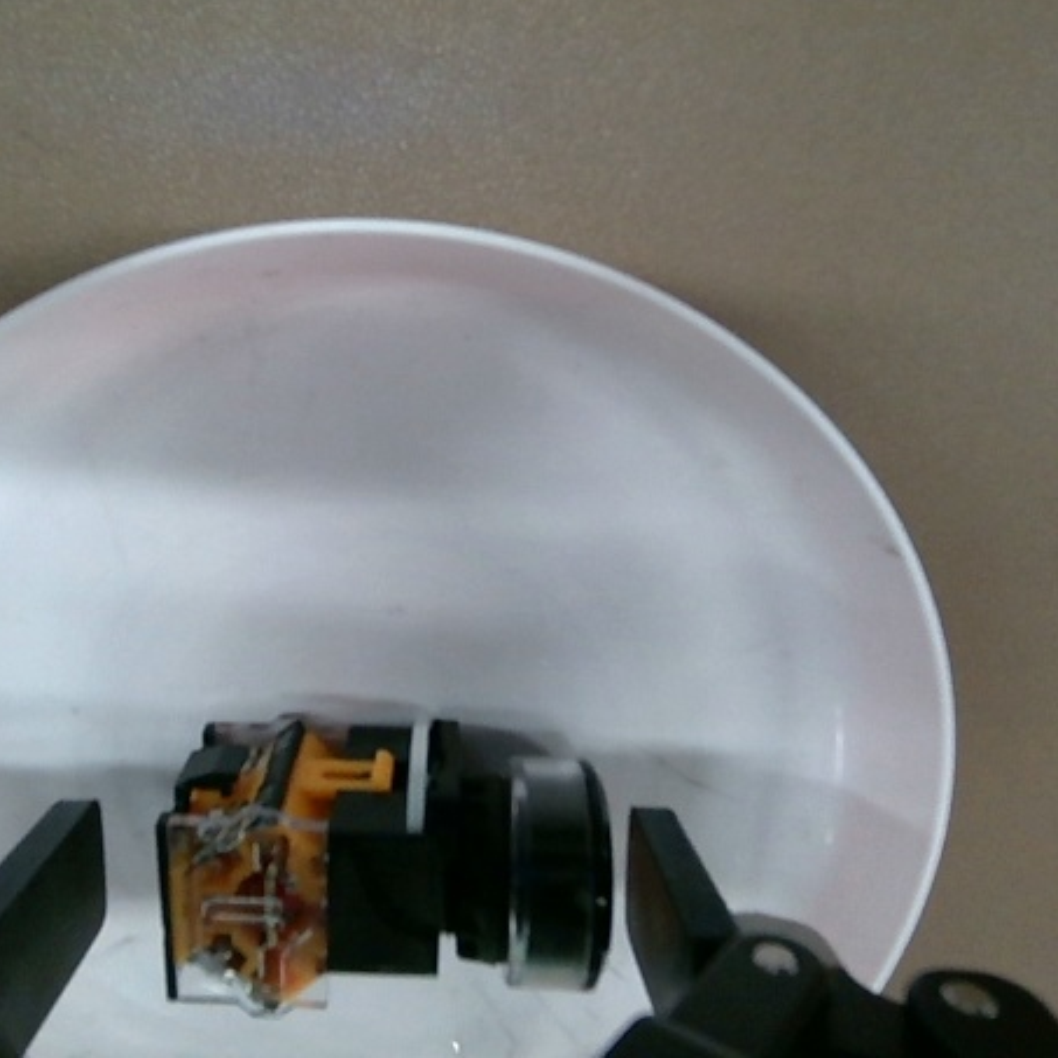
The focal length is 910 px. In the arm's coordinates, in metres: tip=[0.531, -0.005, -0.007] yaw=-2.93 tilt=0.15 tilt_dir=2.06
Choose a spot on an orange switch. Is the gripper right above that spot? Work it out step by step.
Orange switch: at (384, 860)
Where the gripper would land: (373, 830)
Gap right in the image ~ 0.002 m
Gap up in the image ~ 0.014 m, after correcting for the viewing angle (in raw pixels, the point is below the landing spot)
Image right, in the arm's axes = (cos(yaw), sin(yaw)) = (cos(-2.93), sin(-2.93)) = (-0.978, -0.210)
Image up, in the arm's axes = (-sin(yaw), cos(yaw)) = (0.210, -0.978)
Move = gap right * image right + gap up * image up = 0.002 * (-0.978, -0.210) + 0.014 * (0.210, -0.978) = (0.001, -0.014) m
Goal = tip + move = (0.531, -0.005) + (0.001, -0.014) = (0.532, -0.019) m
Length of the move = sqrt(0.001**2 + (-0.014)**2) = 0.014 m
Lined up (within 0.02 m)? 0.014 < 0.02, so yes
